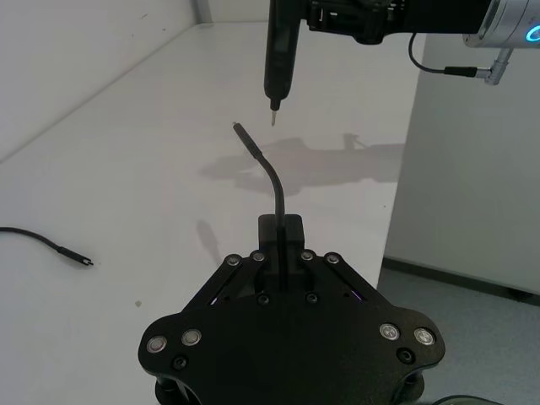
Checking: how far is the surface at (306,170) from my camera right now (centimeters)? 36.0 cm.
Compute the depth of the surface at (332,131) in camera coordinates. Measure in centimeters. 40.6 cm.
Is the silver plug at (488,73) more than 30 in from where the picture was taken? No.
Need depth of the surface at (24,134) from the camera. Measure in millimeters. 489 mm.
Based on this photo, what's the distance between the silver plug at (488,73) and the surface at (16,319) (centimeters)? 44.3 cm.
